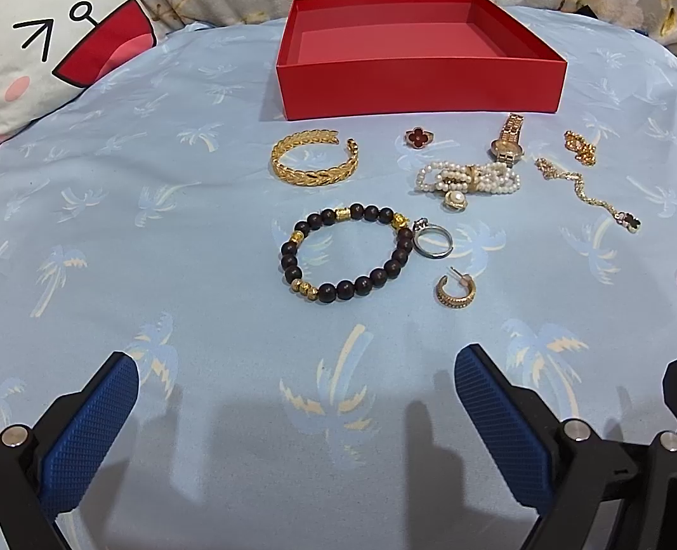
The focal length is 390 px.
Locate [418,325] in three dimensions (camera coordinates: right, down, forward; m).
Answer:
(0.034, 0.021, 0.160)

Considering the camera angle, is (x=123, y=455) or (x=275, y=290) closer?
(x=123, y=455)

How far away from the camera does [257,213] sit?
21.6 centimetres

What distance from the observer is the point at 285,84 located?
265 mm

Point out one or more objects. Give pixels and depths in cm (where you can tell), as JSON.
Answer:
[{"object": "pearl bracelet", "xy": [466, 178]}, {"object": "dark bead bracelet", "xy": [347, 254]}, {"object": "gold watch", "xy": [507, 140], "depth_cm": 24.2}, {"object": "empty red box", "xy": [420, 94], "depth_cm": 27.3}, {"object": "red clover ring", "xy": [417, 137]}, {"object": "gold cuff", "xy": [315, 155], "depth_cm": 25.4}]

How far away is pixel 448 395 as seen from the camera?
139 millimetres

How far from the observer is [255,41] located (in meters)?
0.441

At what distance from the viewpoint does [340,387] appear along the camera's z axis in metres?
0.145

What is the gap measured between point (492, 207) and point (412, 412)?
0.416ft

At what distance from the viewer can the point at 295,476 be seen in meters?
0.123

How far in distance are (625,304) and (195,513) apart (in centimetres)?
20.6

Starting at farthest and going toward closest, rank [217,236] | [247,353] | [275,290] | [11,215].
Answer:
[11,215], [217,236], [275,290], [247,353]

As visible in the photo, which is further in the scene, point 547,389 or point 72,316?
point 72,316

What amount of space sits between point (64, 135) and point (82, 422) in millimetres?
405

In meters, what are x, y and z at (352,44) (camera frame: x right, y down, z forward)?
(0.022, -0.262, 0.390)

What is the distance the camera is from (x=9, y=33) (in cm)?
30.0

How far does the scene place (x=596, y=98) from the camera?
299mm

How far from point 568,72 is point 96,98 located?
0.574m
